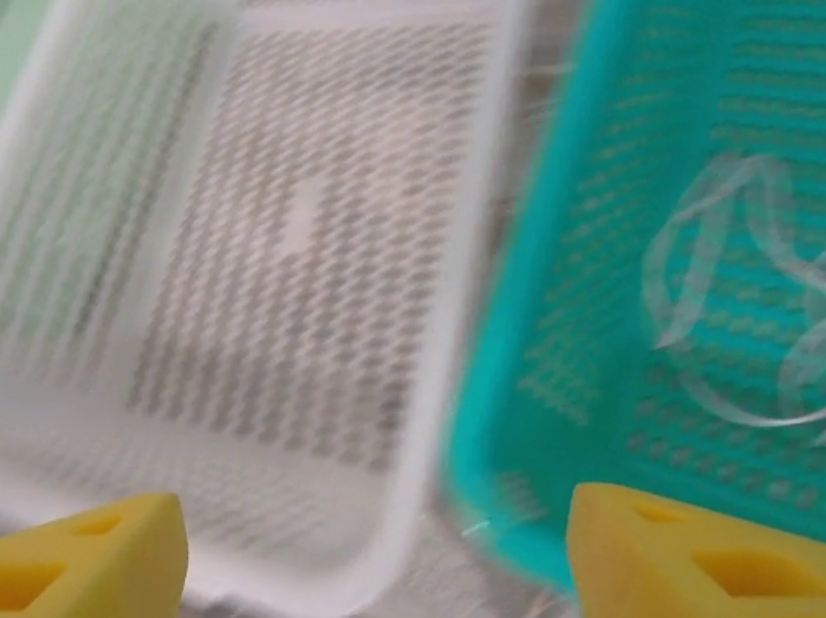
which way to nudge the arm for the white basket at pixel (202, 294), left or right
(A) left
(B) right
A
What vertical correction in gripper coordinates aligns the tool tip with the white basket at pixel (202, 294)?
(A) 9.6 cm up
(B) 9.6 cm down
B
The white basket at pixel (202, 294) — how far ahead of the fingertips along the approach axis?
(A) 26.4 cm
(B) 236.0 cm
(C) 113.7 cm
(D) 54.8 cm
A
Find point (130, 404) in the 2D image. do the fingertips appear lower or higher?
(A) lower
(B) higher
A
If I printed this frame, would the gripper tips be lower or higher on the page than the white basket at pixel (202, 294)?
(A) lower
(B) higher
A
